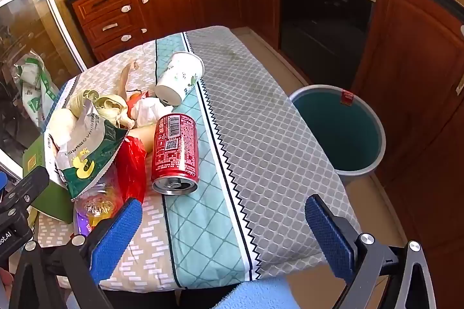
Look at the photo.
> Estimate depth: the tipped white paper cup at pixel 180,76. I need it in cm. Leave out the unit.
30.5
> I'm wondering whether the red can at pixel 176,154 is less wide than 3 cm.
no
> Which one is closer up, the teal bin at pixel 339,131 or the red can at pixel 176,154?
red can
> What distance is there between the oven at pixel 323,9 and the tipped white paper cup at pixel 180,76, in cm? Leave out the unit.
69.6
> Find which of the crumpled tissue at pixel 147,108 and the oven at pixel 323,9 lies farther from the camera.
oven
